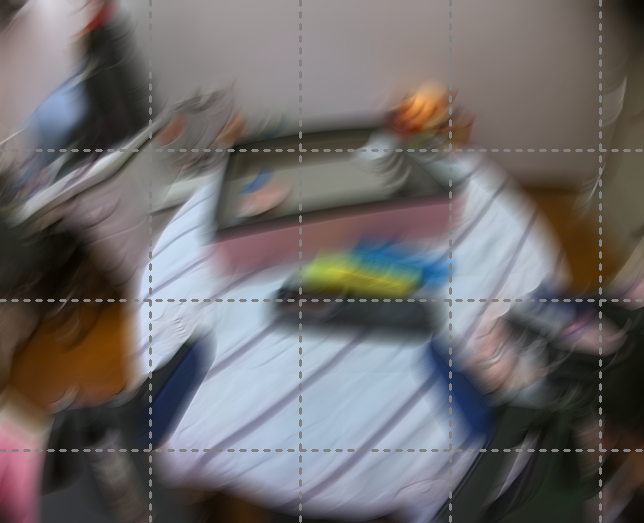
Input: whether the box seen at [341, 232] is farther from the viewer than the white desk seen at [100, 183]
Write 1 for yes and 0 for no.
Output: 0
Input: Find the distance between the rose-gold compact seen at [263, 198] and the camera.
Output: 261 mm.
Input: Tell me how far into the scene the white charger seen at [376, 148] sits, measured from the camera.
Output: 390 mm.
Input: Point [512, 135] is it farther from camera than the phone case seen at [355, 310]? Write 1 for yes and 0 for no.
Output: 1
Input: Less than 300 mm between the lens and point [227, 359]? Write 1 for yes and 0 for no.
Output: 1
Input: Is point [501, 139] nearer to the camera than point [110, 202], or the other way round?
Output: Point [110, 202].
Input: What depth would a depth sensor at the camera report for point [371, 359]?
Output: 194 mm.
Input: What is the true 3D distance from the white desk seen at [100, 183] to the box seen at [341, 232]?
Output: 902 mm.
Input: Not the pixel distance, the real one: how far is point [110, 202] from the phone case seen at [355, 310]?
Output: 947 mm.
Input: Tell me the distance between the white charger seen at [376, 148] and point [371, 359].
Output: 330 mm.
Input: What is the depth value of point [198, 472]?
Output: 136 mm.
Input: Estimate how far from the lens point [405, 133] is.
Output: 1075 mm.
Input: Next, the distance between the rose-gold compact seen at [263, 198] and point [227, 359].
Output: 162 mm.
